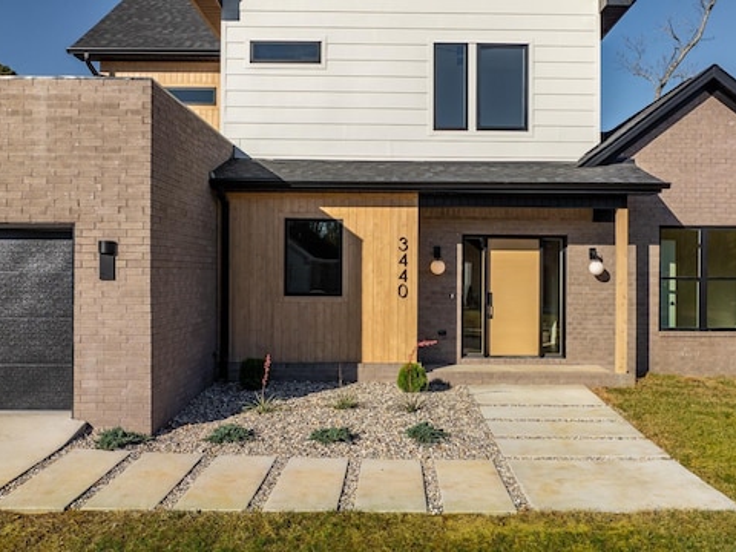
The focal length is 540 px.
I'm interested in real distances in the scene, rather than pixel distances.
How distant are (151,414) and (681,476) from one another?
5750 millimetres

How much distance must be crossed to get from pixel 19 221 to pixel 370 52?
6.39 m

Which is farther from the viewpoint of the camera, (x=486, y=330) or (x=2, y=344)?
(x=486, y=330)

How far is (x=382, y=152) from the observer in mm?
10116

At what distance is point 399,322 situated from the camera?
29.7 feet

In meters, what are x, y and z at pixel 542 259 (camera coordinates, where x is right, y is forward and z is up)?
(3.22, 9.77, 0.30)

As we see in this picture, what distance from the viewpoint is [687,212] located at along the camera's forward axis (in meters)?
9.40

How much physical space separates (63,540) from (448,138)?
831cm

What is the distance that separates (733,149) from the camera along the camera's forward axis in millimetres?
9319

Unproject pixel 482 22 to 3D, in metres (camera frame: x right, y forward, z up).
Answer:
(2.13, 9.92, 4.71)

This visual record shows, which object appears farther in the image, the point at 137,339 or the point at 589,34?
the point at 589,34

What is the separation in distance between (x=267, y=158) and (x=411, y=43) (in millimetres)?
3417

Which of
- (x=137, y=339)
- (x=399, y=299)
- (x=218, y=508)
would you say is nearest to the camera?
(x=218, y=508)

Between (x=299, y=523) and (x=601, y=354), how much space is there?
7.18 m

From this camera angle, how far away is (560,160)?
994cm

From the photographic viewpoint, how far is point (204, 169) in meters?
8.52

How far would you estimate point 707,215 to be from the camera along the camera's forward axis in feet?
30.8

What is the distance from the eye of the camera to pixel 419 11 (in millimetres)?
9987

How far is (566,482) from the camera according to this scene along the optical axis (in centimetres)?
499

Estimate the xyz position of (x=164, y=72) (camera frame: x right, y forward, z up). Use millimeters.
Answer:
(-4605, 12733, 4637)

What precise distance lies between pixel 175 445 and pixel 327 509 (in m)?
2.44

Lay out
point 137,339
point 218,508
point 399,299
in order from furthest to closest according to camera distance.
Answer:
point 399,299 → point 137,339 → point 218,508

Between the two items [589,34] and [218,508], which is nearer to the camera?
[218,508]
